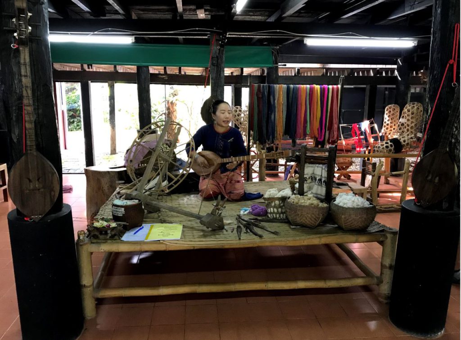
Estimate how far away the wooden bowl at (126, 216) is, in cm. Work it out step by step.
Endpoints: (111, 213), (144, 213)
True size ≈ 28.9 cm
Apparent size = 144 - 111 = 33 px
Focal length ≈ 340 px
Distance = focal length · true size / apparent size = 340 · 28.9 / 33 = 297.8 cm
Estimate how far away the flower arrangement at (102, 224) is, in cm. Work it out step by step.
Endpoints: (92, 223), (116, 223)
True size ≈ 20.2 cm
Apparent size = 116 - 92 = 24 px
Distance = focal length · true size / apparent size = 340 · 20.2 / 24 = 286.2 cm
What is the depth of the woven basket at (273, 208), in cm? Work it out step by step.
Endpoints: (263, 198), (287, 198)
True size ≈ 23.9 cm
Apparent size = 287 - 263 = 24 px
Distance = focal length · true size / apparent size = 340 · 23.9 / 24 = 338.6 cm
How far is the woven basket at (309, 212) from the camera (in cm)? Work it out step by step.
Endpoints: (284, 208), (327, 214)
True size ≈ 38.8 cm
Apparent size = √((327 - 284)² + (214 - 208)²) = 43 px
Distance = focal length · true size / apparent size = 340 · 38.8 / 43 = 306.8 cm
